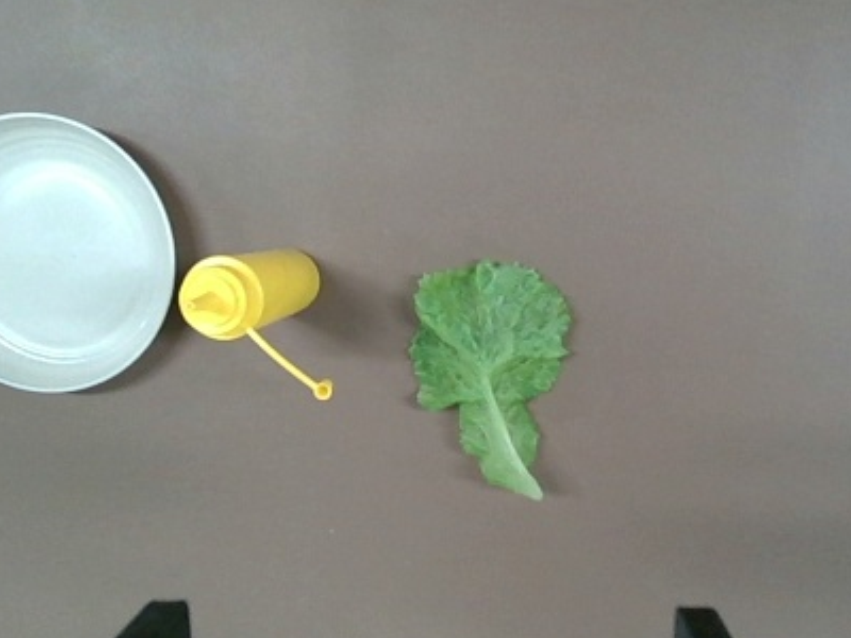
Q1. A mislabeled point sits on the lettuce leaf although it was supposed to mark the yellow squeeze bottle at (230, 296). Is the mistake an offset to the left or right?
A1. right

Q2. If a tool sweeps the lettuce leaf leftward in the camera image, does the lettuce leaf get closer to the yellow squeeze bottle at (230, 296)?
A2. yes

